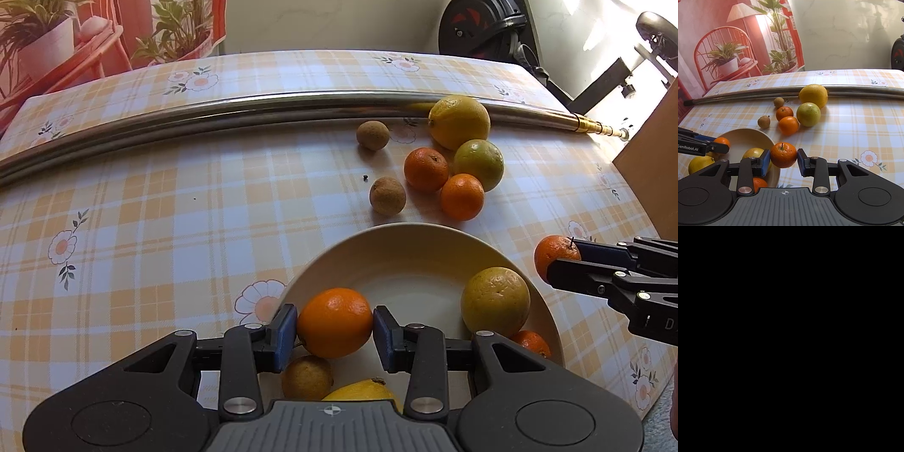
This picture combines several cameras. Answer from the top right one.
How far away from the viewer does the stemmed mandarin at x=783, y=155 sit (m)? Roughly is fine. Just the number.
0.13
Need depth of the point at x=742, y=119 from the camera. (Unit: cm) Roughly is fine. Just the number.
33
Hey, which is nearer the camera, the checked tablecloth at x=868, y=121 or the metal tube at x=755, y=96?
checked tablecloth
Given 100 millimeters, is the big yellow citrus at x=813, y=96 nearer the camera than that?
No.
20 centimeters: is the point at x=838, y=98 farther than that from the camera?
Yes.
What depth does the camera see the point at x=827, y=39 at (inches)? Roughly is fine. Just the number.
45
